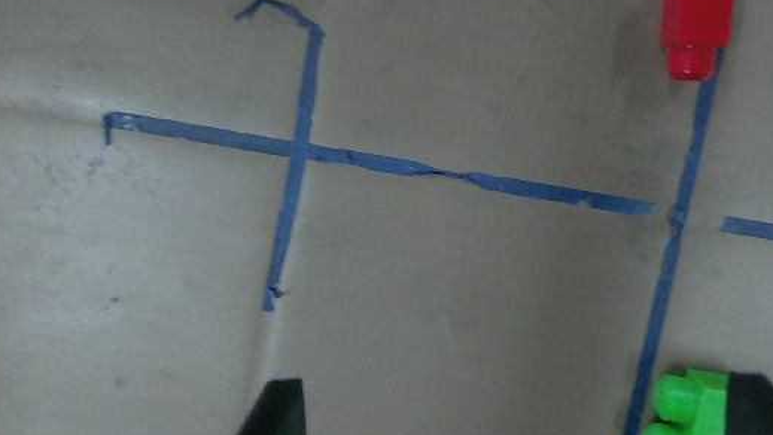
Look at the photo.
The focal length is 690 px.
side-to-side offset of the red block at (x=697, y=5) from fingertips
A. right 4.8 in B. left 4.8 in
A.
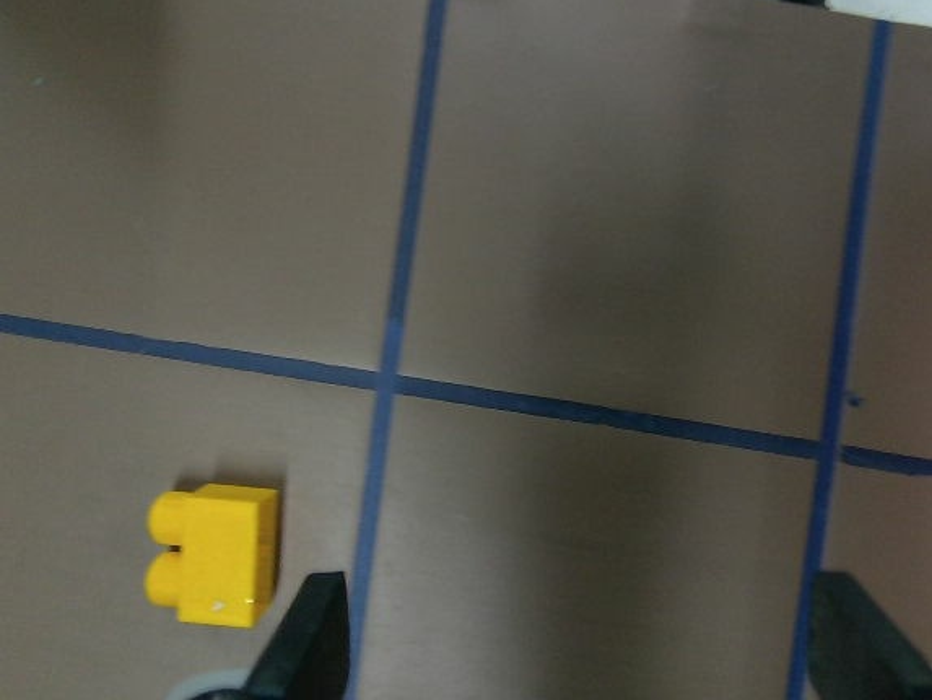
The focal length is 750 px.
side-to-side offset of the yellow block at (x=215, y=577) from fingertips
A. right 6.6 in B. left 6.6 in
B.
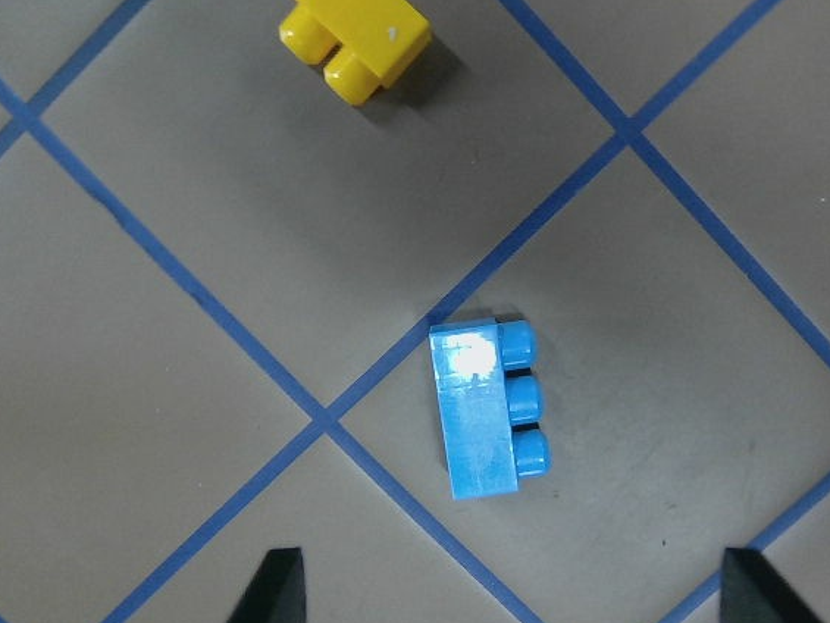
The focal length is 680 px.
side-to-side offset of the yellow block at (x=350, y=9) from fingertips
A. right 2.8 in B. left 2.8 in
B.
